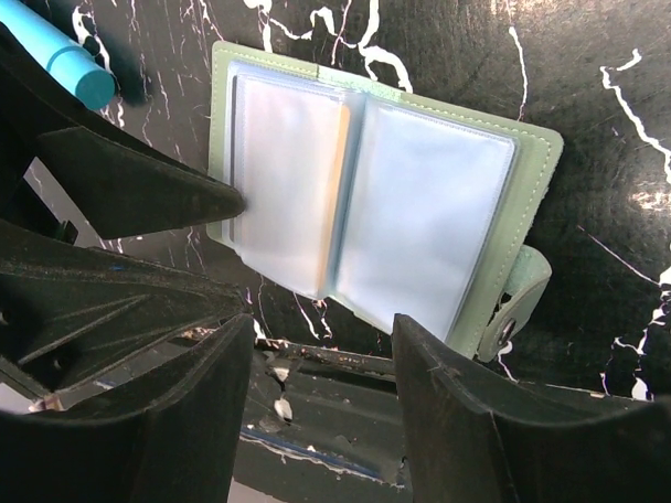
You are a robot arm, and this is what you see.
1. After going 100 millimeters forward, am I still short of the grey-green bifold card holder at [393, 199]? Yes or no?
no
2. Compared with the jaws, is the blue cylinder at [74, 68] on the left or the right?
left
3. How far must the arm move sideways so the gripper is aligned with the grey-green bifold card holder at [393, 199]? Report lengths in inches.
right 1.1
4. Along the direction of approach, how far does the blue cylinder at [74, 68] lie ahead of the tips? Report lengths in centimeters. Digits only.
15.0
